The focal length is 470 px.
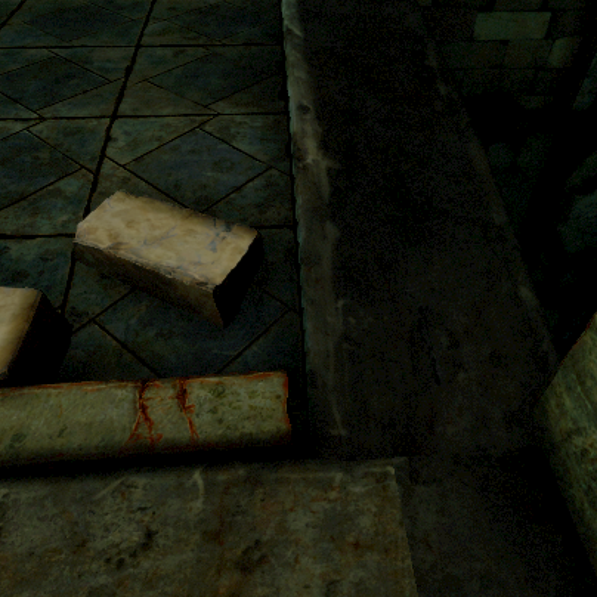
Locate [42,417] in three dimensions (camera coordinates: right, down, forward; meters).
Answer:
(-0.72, 0.33, 1.41)

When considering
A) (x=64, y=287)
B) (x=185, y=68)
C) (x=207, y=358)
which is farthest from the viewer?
(x=185, y=68)

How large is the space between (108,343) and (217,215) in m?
0.69

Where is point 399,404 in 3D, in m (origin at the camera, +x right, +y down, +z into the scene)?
(0.29, 0.30, 1.39)

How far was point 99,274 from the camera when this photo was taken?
1939mm

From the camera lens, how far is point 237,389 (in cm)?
145

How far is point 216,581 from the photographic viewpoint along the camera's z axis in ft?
3.83

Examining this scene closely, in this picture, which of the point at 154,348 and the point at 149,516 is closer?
the point at 149,516

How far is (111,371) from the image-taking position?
1764mm

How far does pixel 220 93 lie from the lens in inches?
101

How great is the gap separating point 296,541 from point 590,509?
2.32ft

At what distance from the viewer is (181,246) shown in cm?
181

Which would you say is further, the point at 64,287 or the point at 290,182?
the point at 290,182

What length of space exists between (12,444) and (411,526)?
1077 mm

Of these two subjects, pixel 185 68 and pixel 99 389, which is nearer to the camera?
pixel 99 389

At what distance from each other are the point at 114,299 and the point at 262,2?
8.62ft

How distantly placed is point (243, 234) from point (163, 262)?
0.32 metres

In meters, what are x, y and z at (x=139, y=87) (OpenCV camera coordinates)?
(-0.89, -1.19, 2.59)

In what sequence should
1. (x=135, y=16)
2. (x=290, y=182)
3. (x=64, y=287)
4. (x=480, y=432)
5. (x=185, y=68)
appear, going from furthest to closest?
(x=135, y=16)
(x=185, y=68)
(x=290, y=182)
(x=64, y=287)
(x=480, y=432)

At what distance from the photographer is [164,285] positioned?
179 centimetres

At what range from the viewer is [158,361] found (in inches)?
70.1

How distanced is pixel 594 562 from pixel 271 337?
1145mm

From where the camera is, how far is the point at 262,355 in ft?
5.87
